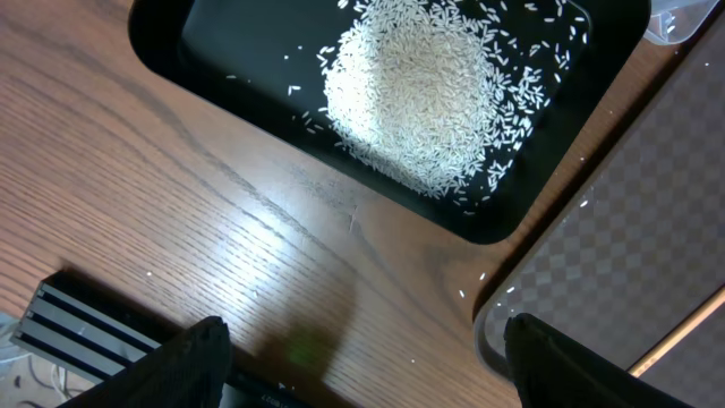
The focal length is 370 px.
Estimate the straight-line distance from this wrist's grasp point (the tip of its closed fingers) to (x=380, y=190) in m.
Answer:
0.161

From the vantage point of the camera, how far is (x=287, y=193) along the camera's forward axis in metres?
0.279

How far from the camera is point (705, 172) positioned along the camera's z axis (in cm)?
28.3

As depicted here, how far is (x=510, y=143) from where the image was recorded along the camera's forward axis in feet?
0.895

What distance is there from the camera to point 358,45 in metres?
0.252

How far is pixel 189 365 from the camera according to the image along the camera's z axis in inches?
3.07

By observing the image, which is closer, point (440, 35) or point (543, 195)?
point (440, 35)

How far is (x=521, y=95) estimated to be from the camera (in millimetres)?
264

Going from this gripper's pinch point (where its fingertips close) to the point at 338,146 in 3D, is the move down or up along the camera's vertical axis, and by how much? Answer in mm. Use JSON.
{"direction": "up", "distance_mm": 76}

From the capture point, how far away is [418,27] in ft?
0.821

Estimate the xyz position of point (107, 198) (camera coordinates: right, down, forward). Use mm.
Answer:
(-195, -4, 275)

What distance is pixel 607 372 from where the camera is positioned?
6.3 centimetres

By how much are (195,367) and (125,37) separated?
25.9 centimetres

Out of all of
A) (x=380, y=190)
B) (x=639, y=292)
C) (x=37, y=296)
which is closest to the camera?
(x=380, y=190)

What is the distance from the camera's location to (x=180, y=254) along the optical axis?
288 mm

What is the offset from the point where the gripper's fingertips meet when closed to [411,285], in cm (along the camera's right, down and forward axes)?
(3.9, 3.2, 20.5)

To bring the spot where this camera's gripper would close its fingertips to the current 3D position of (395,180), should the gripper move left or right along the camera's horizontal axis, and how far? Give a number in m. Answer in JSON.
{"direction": "right", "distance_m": 0.024}

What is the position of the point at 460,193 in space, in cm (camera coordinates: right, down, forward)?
(7.2, -0.9, 28.0)

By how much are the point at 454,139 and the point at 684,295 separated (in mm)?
242

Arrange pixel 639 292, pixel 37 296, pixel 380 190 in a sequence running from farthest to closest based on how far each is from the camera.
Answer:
pixel 639 292
pixel 37 296
pixel 380 190

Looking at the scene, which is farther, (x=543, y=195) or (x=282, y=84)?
(x=543, y=195)

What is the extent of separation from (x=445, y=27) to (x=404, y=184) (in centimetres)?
11.2

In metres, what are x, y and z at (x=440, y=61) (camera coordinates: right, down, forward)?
(0.052, -0.100, 0.256)

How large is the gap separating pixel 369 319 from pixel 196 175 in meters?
0.178

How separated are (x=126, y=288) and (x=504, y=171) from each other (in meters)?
0.312

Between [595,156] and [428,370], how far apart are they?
22.1 cm

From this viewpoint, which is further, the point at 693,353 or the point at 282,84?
the point at 693,353
